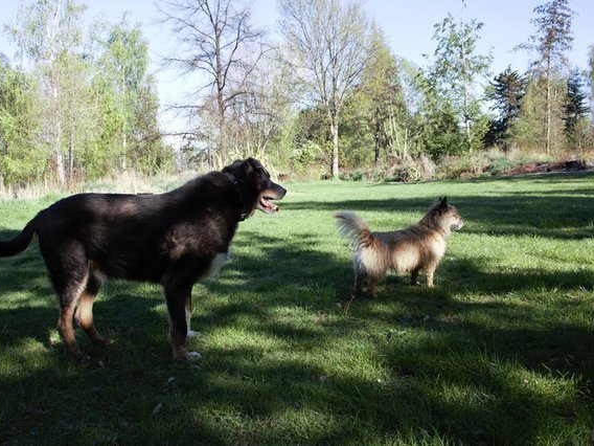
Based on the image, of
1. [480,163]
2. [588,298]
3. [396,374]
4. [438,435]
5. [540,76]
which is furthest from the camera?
[540,76]

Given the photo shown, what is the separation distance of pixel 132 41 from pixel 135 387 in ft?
174

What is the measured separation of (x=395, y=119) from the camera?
5560 centimetres

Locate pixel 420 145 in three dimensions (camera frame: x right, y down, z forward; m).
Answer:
(12.04, -7.56, 40.56)

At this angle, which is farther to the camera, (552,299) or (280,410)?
(552,299)

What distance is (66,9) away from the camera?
36.2 m

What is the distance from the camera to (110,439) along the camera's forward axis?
2.64 metres

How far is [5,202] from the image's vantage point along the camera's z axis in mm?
16754

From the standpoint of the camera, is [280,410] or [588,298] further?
[588,298]

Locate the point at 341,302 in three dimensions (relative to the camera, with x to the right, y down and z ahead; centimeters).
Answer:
(52, 92, 488)

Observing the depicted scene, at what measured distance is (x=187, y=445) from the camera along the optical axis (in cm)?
252

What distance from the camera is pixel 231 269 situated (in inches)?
267

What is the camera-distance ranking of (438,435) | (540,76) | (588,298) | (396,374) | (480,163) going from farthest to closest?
(540,76) > (480,163) > (588,298) > (396,374) > (438,435)

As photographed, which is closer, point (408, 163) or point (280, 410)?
point (280, 410)

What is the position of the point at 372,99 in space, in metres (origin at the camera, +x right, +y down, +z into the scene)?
(8.52, -13.77, 47.03)

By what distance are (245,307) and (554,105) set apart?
4576 cm

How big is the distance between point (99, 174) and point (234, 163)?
35454 mm

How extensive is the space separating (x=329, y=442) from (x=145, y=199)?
2.84 metres

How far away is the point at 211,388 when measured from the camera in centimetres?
314

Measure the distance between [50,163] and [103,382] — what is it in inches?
1323

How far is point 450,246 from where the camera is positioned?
7.19m

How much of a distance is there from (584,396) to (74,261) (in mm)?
4072

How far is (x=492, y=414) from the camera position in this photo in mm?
2437
